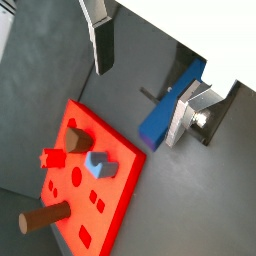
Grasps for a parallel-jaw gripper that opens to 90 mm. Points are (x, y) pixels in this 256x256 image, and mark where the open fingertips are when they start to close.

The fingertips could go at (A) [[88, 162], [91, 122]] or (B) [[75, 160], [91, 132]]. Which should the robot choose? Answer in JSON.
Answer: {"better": "B", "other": "slips"}

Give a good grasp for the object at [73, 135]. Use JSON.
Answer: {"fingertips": [[79, 160], [82, 122]]}

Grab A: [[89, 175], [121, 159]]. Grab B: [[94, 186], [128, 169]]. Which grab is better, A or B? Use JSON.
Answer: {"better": "A", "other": "slips"}

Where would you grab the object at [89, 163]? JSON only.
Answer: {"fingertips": [[98, 181], [107, 148]]}

